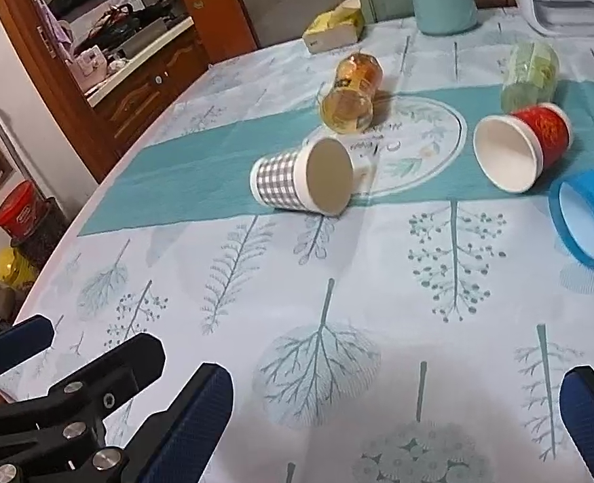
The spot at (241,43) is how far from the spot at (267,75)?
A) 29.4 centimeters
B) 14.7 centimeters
A
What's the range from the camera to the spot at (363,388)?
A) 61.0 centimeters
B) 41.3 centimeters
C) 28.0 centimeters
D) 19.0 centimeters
C
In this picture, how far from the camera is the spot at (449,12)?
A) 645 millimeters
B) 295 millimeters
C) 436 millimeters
A
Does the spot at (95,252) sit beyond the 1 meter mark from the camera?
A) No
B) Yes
A
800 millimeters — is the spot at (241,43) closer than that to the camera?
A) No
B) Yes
A
